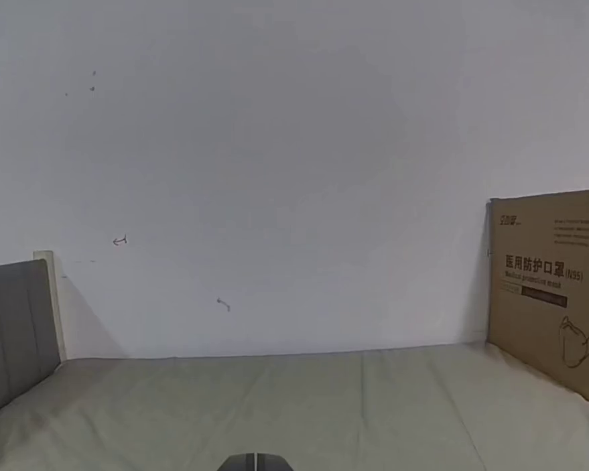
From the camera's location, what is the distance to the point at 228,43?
1172 millimetres

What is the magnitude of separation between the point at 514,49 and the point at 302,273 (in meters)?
1.19

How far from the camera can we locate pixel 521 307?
1042 mm

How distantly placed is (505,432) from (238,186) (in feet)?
3.21

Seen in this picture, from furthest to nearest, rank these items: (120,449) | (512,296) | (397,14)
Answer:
(397,14)
(512,296)
(120,449)

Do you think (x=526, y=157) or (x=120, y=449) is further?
(x=526, y=157)

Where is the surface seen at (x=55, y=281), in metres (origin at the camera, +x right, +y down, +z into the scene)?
(-0.822, 0.136, 1.134)

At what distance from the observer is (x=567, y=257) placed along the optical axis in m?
0.85

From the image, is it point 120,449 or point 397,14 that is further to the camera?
point 397,14

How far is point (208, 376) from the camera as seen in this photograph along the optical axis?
974 millimetres

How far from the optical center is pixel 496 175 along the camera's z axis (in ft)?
4.04

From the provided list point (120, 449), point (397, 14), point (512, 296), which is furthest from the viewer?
point (397, 14)

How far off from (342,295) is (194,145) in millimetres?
673

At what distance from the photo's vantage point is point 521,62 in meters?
1.22

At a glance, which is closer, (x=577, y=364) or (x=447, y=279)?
(x=577, y=364)

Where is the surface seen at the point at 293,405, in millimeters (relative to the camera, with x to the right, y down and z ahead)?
(4, 376, 788)

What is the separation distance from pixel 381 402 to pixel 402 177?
0.72 meters

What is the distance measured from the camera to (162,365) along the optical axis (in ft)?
3.47

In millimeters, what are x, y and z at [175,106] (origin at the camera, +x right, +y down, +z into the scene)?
(-374, -432, 1164)

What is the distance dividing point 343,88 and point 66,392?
1230 mm

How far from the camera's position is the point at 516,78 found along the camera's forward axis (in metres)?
1.22

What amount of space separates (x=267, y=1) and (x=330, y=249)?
2.895 feet

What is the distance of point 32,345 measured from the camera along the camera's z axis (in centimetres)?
90.9
